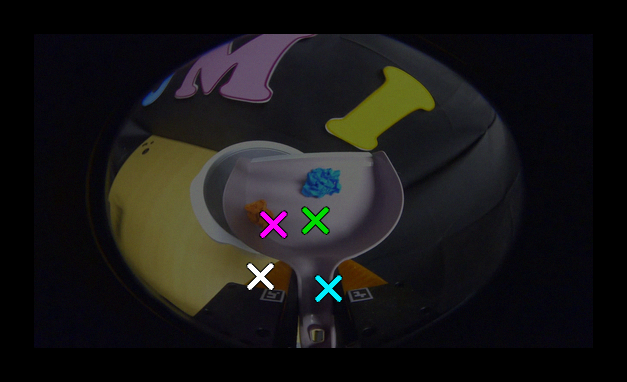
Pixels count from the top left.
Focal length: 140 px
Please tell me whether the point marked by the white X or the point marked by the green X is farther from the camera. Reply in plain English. The point marked by the green X is the farther one.
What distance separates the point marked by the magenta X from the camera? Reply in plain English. 15.9 centimetres from the camera.
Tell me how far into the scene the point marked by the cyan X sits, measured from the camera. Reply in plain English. It's roughly 8.4 centimetres from the lens.
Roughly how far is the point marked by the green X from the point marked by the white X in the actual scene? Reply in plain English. Somewhere around 9.3 centimetres.
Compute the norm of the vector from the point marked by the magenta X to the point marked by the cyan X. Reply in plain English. About 10.5 centimetres, straight-line.
